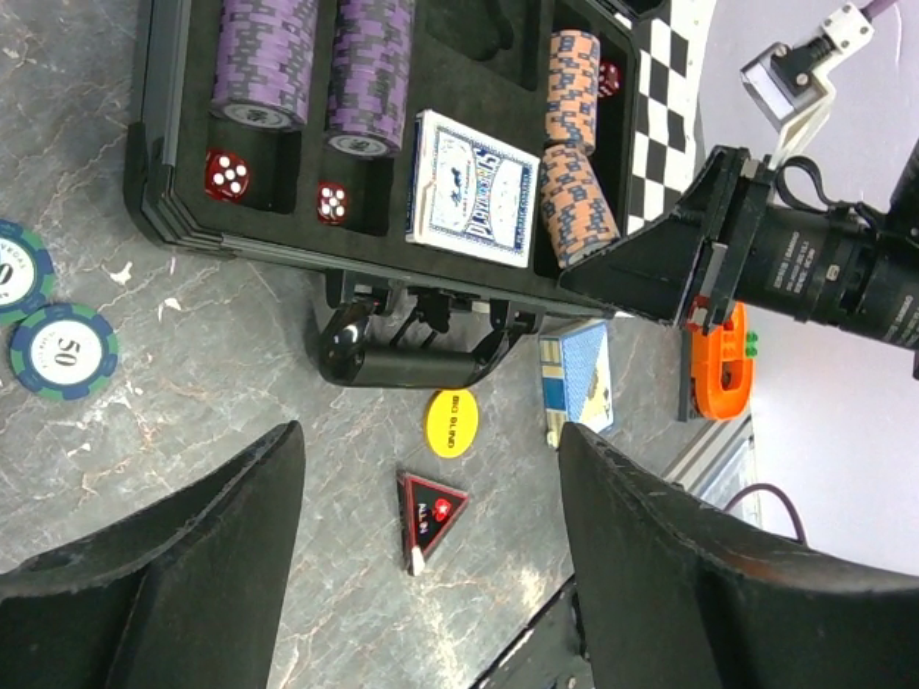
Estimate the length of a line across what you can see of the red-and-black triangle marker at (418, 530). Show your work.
True span ≈ 5.5 cm
Edges: (407, 565), (435, 482)
Apparent span = √((435 − 407)² + (565 − 482)²) = 88 px
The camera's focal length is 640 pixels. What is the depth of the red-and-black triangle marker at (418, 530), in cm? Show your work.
Distance = focal length × true span ÷ apparent span = 640 × 5.5 ÷ 88 = 40.0 cm
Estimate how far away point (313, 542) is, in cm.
35.6
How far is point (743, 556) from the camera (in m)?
0.071
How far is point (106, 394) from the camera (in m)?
0.275
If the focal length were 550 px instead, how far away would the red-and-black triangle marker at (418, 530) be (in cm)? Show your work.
Distance = focal length × true span ÷ apparent span = 550 × 5.5 ÷ 88 = 34.4 cm
